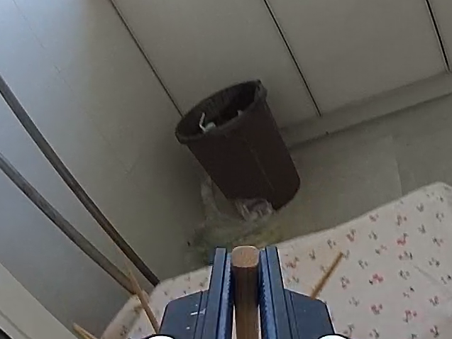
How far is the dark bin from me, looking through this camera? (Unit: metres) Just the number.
1.017
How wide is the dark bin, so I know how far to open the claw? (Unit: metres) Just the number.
0.216
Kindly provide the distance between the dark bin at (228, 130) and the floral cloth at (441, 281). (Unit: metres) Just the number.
0.660
